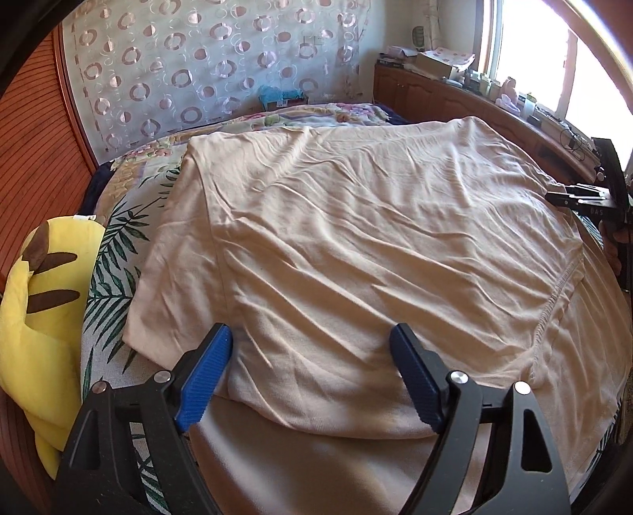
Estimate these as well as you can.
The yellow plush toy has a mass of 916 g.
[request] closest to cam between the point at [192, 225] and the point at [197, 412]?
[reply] point at [197, 412]
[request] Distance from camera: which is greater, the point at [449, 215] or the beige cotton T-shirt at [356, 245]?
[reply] point at [449, 215]
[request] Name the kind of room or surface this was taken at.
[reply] A bed in a bedroom
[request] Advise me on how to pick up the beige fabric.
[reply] Pinch it gently by an edge or corner and lift slowly so it doesn't bunch up or drag the bedding along.
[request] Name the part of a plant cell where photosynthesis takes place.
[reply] The chloroplast
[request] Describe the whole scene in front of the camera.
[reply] A large piece of beige fabric, which looks like a garment, lies wrinkled across a bed with patterned bedding. A yellow plush toy is on the left, and a cluttered wooden ledge runs below a bright window at the upper right. Black gripper jaws with blue pads reach in from the bottom, and another dark device is at the right edge.
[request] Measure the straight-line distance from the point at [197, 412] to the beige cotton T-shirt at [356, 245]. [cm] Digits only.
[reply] 12.0
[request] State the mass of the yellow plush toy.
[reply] 916 g
